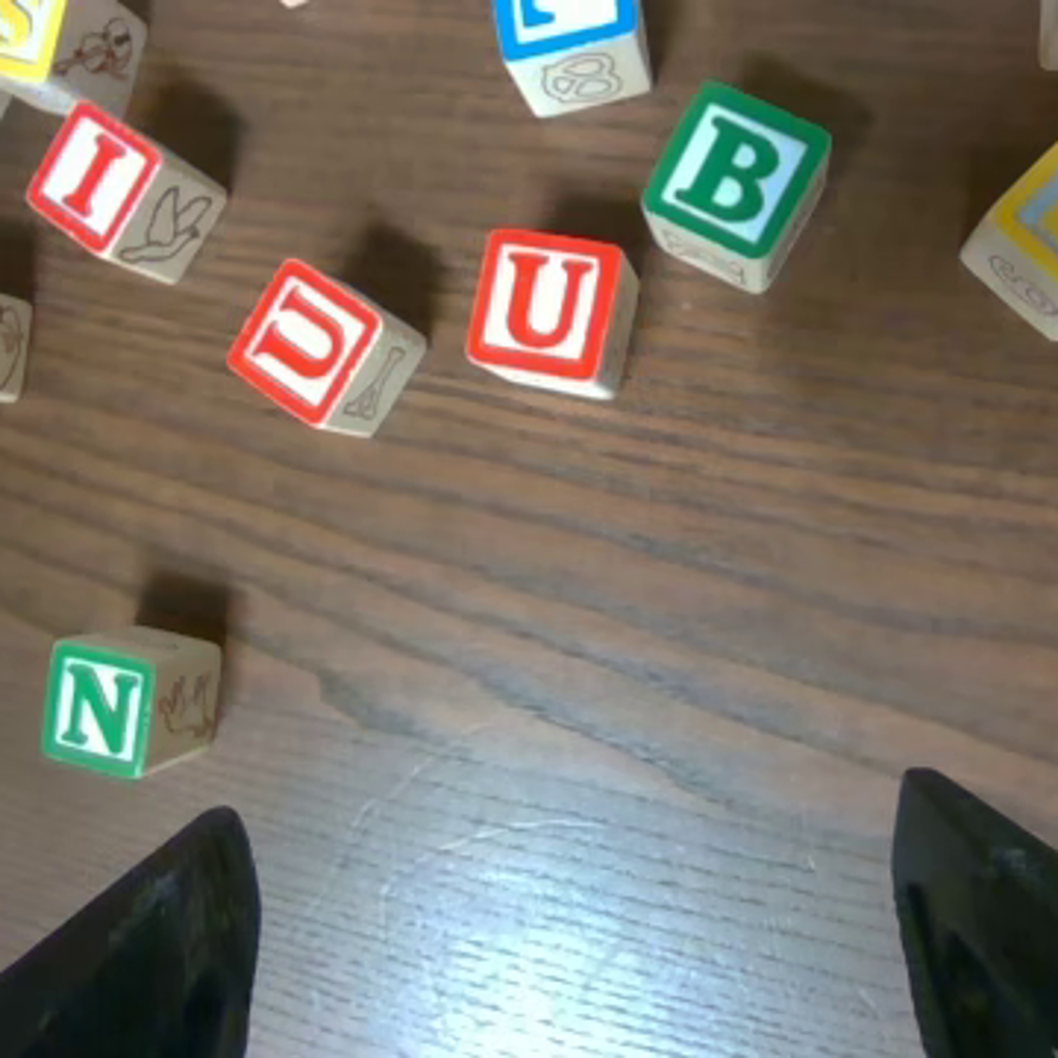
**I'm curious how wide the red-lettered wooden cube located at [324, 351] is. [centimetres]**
about 4 cm

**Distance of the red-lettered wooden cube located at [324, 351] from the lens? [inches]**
about 9 in

